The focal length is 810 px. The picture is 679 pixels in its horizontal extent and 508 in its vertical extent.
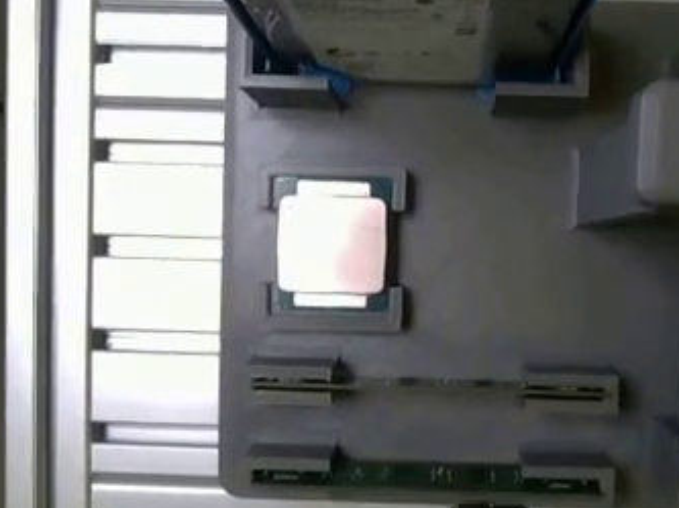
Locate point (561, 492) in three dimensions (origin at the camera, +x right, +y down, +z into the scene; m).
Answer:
(0.086, 0.092, 0.298)

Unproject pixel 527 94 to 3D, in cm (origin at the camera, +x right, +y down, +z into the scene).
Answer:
(6.7, -5.7, 28.6)

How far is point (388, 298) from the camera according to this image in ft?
1.04

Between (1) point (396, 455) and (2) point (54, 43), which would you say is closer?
(1) point (396, 455)

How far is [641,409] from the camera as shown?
315 mm

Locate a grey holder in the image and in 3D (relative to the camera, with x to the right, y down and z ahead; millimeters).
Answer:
(451, 262), at (46, 3, 325)

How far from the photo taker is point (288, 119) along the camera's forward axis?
1.100ft

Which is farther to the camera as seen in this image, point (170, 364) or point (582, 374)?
point (170, 364)

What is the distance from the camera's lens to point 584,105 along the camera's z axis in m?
0.32

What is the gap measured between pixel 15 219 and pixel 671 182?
10.88 inches

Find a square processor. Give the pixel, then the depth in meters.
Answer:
[333,241], 0.317 meters

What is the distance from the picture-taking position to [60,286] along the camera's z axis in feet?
1.17

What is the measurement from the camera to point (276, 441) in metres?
0.34

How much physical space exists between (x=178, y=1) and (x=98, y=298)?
0.13m

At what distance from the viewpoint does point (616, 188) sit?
239mm

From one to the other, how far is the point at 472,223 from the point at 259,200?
0.281 feet

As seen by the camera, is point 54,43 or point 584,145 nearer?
point 584,145

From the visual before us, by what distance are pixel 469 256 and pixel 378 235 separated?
0.04 meters

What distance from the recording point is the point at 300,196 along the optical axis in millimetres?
319
